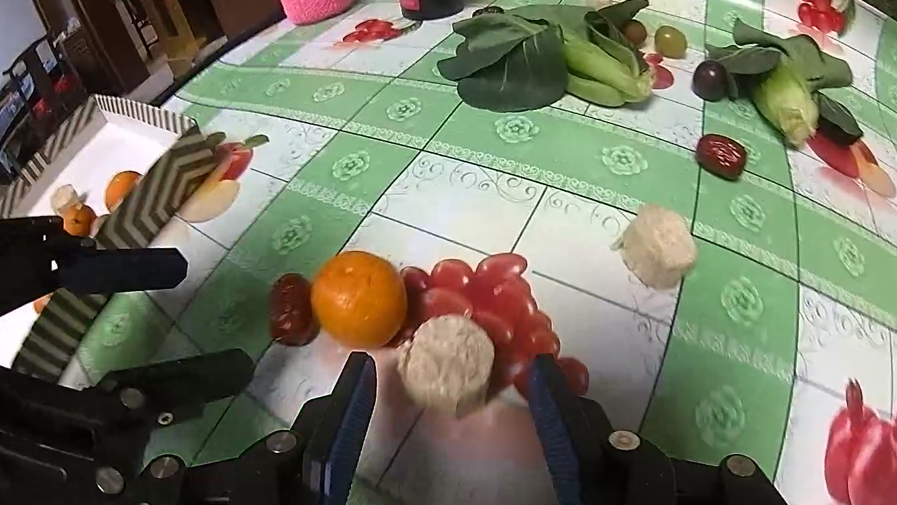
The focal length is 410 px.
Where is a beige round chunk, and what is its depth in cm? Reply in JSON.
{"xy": [447, 363], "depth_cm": 11.8}
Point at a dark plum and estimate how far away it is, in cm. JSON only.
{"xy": [709, 79], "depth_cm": 20.1}
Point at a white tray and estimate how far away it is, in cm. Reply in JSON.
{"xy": [131, 131], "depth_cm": 26.4}
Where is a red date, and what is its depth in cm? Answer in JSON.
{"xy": [290, 308], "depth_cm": 14.3}
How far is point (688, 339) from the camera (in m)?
0.13
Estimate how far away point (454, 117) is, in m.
0.22
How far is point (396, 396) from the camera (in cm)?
13.3
